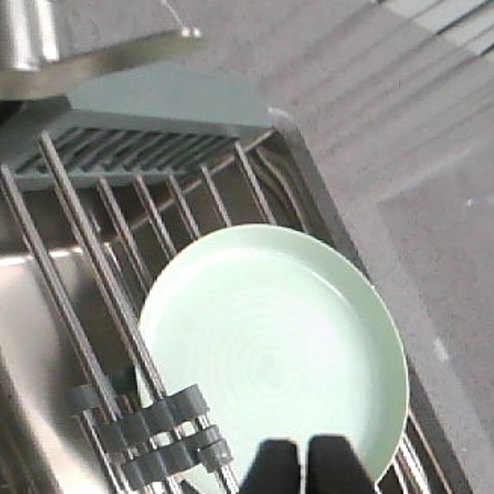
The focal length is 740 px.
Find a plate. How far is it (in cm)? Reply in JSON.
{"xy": [259, 316], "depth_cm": 48.8}
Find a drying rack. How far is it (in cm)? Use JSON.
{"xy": [151, 441], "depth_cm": 36.7}
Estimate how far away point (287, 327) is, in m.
0.50
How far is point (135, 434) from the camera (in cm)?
36.8
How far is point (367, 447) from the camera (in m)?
0.48
